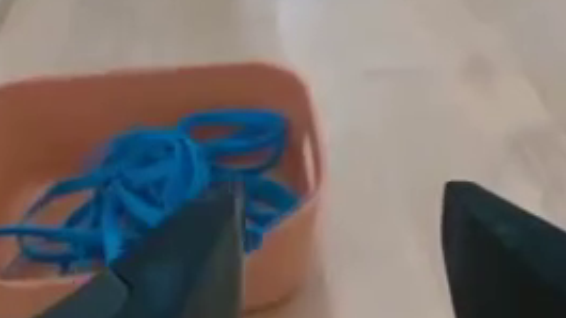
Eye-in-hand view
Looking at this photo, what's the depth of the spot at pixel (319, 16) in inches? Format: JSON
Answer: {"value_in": 18.3}
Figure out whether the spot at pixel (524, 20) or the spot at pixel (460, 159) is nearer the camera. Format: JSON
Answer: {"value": "spot at pixel (460, 159)"}
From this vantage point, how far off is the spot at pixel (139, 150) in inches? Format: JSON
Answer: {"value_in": 11.7}
